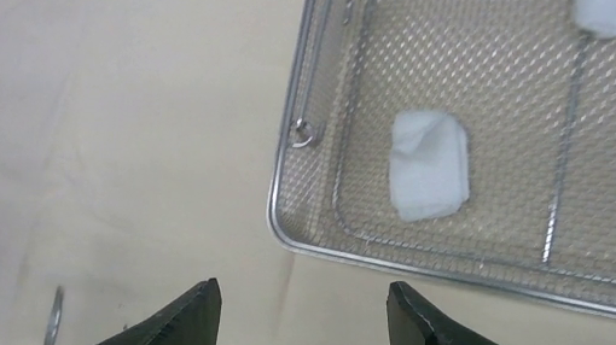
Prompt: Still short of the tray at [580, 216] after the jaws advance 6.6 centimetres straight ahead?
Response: Yes

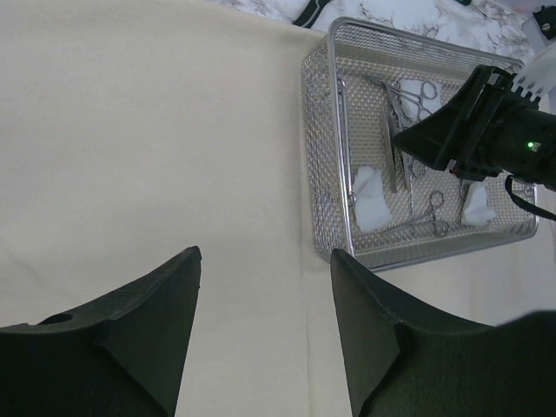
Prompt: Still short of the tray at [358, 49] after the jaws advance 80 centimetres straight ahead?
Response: No

